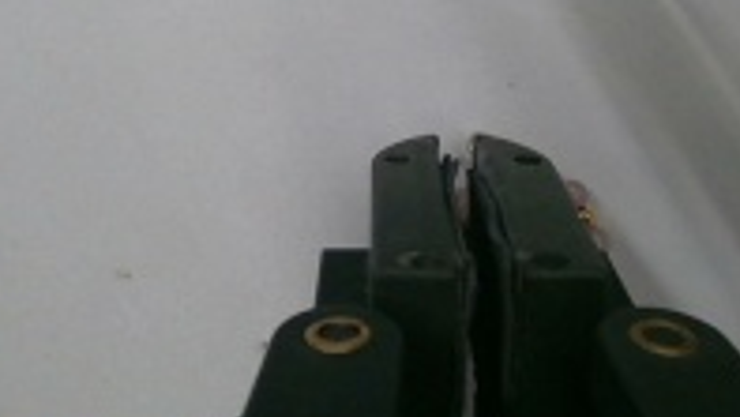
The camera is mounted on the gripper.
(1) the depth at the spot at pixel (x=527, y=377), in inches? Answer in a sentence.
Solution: From the viewpoint of this photo, the spot at pixel (x=527, y=377) is 2.9 inches away.
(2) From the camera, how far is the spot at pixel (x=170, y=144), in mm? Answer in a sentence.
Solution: The spot at pixel (x=170, y=144) appears at a camera distance of 118 millimeters.
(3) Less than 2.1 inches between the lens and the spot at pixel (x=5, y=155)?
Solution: no
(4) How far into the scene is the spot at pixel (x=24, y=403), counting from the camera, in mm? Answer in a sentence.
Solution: From the viewpoint of this photo, the spot at pixel (x=24, y=403) is 111 millimeters away.
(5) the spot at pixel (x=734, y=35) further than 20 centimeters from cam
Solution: no
